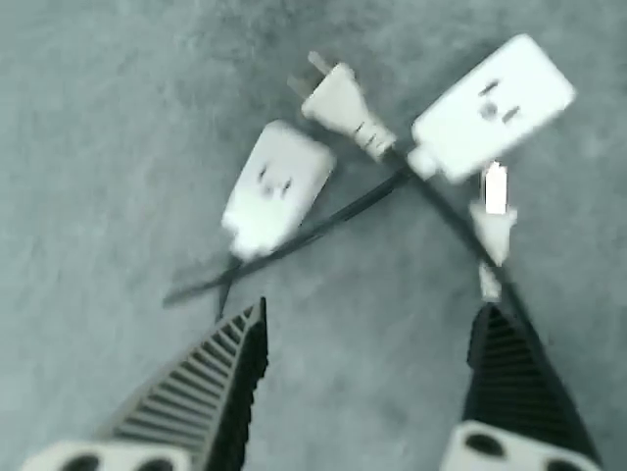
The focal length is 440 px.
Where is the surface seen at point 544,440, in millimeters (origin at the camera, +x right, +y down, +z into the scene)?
(40, 35, 76)

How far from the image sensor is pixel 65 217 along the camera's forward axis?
0.250 m

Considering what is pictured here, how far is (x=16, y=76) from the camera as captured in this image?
0.247 metres

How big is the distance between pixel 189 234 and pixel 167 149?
4.4cm

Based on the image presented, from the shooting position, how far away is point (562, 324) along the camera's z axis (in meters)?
0.184

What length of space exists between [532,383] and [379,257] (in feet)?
0.378

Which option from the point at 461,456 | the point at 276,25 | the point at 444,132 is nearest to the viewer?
the point at 461,456

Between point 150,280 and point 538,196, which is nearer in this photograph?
point 538,196

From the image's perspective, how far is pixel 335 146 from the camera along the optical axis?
0.201 meters

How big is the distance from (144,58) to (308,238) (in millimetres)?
123

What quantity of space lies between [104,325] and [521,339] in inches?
8.83

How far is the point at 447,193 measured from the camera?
190mm

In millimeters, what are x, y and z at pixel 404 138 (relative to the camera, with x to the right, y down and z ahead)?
(40, -42, 192)

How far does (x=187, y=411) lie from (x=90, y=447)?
0.017 m

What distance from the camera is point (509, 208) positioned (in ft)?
0.604

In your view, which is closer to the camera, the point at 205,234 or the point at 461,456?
the point at 461,456

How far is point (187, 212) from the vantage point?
228 millimetres

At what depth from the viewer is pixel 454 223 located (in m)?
0.173

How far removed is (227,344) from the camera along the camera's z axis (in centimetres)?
10.5

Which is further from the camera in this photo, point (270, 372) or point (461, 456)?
point (270, 372)

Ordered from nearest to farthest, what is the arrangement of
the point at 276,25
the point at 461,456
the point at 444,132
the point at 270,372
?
the point at 461,456 → the point at 444,132 → the point at 276,25 → the point at 270,372

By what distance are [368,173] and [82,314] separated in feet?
0.598

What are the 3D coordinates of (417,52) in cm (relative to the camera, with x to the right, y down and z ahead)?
(4.5, -7.7, 18.6)
